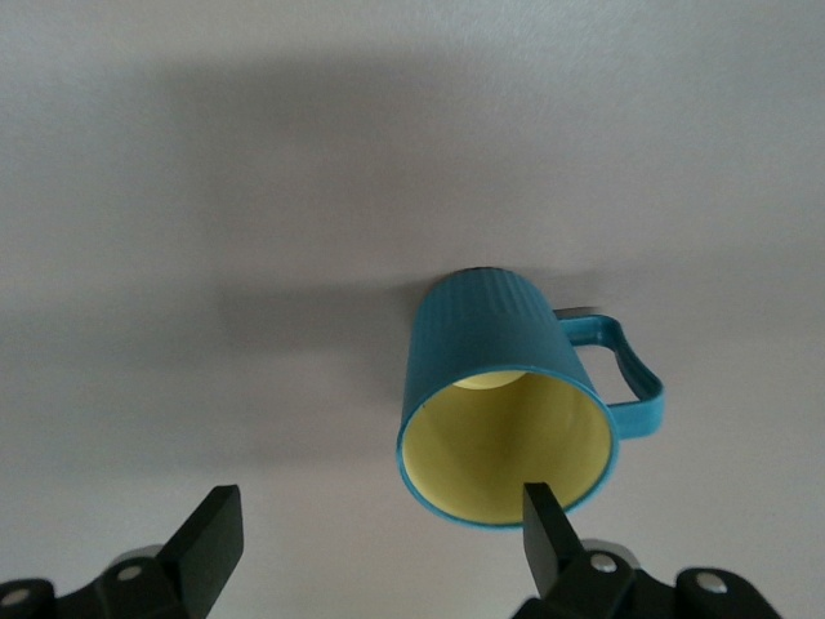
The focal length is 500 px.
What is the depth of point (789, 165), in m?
0.227
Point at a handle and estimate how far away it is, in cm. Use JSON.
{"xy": [637, 418], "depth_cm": 19.1}
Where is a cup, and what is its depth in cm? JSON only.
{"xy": [503, 413], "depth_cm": 26.3}
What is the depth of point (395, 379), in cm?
28.7
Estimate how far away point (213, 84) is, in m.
0.218
